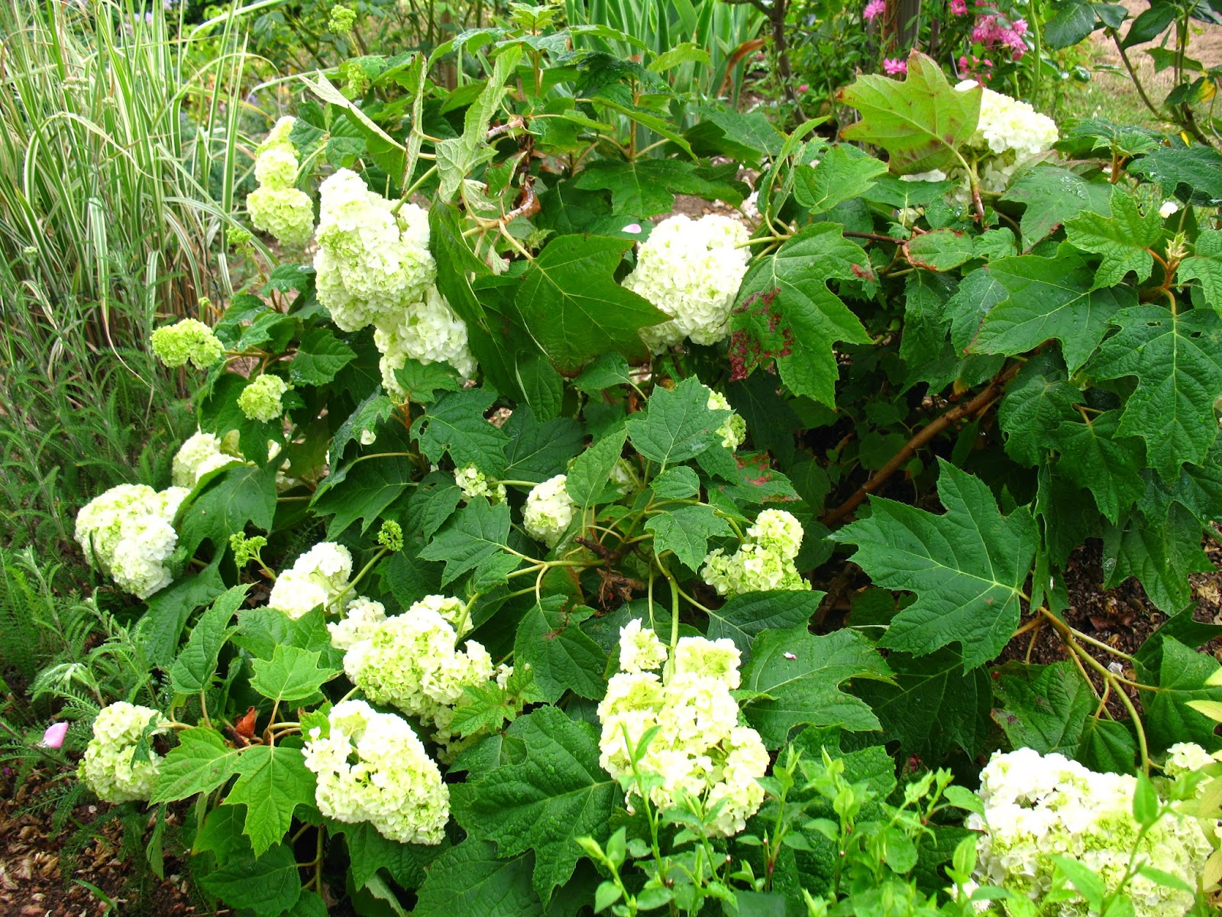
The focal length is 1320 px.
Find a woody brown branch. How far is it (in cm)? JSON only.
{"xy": [922, 442], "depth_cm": 138.0}
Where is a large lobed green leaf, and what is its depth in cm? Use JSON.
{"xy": [948, 566], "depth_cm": 116.4}
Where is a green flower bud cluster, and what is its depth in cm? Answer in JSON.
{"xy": [187, 345], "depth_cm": 137.6}
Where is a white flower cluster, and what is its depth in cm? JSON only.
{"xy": [385, 279], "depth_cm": 124.1}
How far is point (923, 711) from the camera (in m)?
1.199
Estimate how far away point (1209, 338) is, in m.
1.138
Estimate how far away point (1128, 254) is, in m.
1.159
